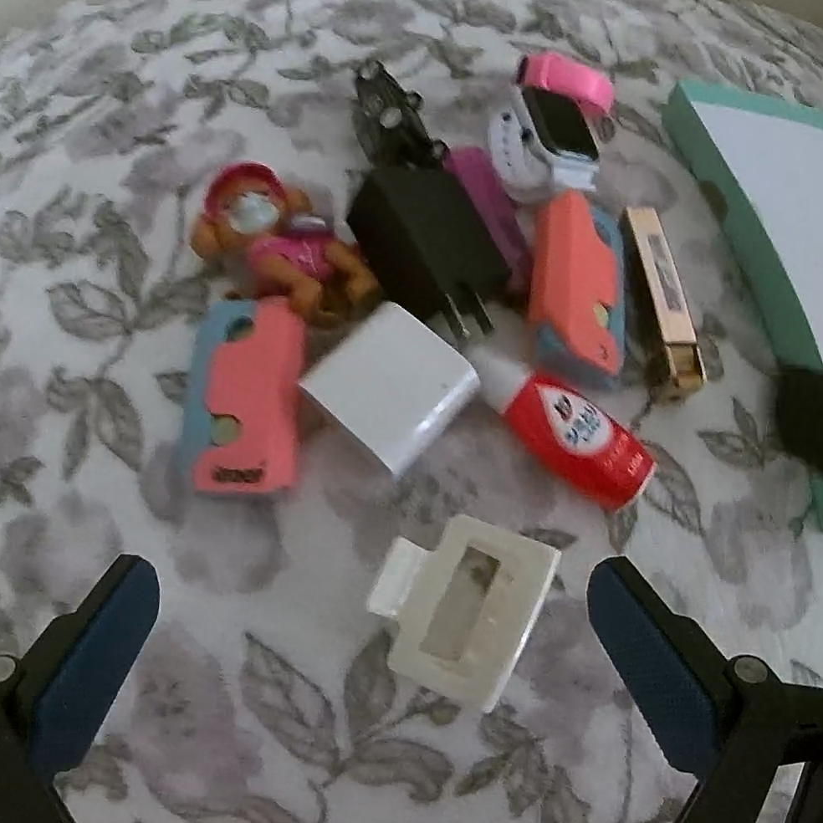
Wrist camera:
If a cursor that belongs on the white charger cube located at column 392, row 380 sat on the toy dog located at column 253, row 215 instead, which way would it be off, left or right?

Left

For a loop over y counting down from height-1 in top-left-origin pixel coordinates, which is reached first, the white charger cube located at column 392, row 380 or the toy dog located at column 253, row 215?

The white charger cube

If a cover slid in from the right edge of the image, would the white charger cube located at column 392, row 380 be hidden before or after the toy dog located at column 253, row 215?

Before

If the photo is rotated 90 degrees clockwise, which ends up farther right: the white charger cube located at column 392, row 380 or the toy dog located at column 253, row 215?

The toy dog

